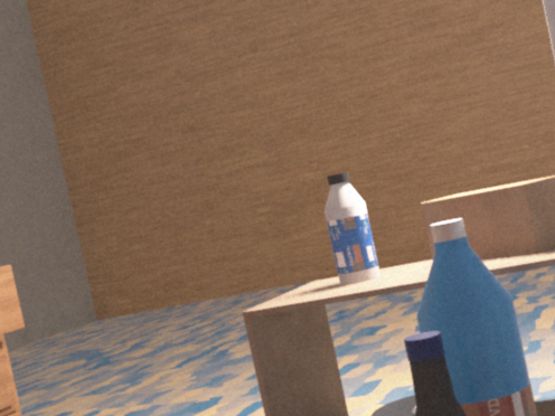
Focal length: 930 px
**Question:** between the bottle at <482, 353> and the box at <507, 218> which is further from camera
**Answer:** The box.

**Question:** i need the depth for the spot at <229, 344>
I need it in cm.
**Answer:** About 269.6 cm.

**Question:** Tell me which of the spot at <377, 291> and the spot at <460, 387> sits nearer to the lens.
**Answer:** The spot at <460, 387>.

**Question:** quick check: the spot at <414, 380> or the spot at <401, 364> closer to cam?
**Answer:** The spot at <414, 380>.

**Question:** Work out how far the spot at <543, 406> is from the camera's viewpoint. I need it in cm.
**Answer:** About 126.9 cm.

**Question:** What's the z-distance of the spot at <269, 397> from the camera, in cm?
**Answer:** About 119.1 cm.

